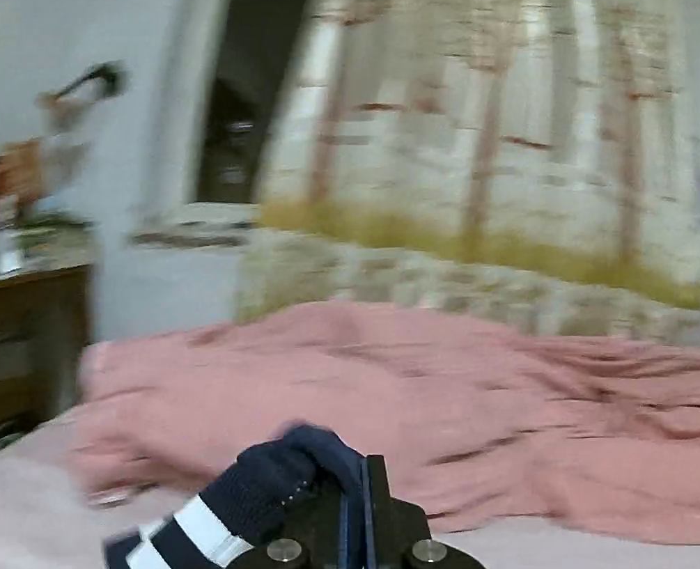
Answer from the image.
Where along the depth axis is the spot at pixel x=301, y=294, counting from the camera?

Approx. 41.3 inches.

How far away from the viewer does the curtain seen at x=482, y=147 sit?

Approx. 43.5 inches.

distance the curtain seen at x=482, y=147 and the spot at pixel x=185, y=204

Approx. 37.6 inches.

Which is closer to the camera if you compare the spot at pixel x=469, y=503 and the spot at pixel x=185, y=204?

The spot at pixel x=469, y=503.

Given the spot at pixel x=391, y=264 and the spot at pixel x=165, y=565, return the one farther from the camera.

The spot at pixel x=391, y=264.

Depth of the spot at pixel x=159, y=439 from the viewer?

Approx. 16.4 inches.

Please tell me the depth of the spot at pixel x=232, y=87 as seen from the camera.

Approx. 52.9 inches.

Please compute the straight-line distance between the spot at pixel x=159, y=439 and the spot at pixel x=469, y=503.

Approx. 15.5 inches.

